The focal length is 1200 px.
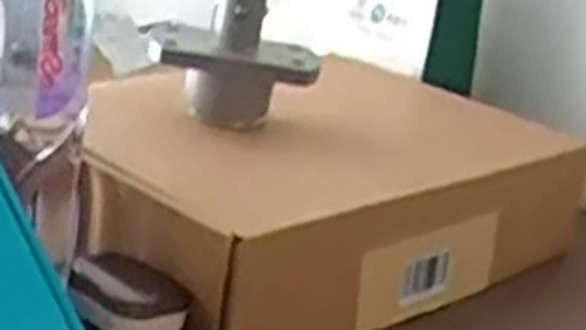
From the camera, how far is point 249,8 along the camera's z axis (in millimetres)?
816

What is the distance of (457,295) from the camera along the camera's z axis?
2.677 ft

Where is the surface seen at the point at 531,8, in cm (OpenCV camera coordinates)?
(20.9, -13.8, 108.8)

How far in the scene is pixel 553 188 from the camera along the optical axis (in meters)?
0.869

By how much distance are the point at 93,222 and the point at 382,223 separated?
179 millimetres

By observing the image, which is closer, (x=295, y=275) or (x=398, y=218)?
(x=295, y=275)

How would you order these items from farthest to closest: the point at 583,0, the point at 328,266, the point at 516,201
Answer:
1. the point at 583,0
2. the point at 516,201
3. the point at 328,266

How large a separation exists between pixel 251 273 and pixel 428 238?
0.570ft

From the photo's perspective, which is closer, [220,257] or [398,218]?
[220,257]

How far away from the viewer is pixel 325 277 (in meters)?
0.712

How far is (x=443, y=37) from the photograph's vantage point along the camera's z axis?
1028 mm

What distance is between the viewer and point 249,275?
2.172ft

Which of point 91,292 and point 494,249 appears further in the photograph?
point 494,249

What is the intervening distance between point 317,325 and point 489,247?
175 millimetres

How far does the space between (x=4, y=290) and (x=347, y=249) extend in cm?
21.9

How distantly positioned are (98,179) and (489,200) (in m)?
0.270

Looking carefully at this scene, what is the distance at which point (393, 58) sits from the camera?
108.2 centimetres

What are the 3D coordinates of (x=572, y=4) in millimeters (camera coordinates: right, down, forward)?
(231, -133, 1027)

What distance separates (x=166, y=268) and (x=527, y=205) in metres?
0.293

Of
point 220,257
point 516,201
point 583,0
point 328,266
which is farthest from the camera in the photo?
point 583,0

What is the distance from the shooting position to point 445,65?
1.033m

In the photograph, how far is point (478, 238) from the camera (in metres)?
0.830

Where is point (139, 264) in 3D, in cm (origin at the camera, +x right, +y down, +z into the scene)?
(-8.9, 5.7, 68.7)
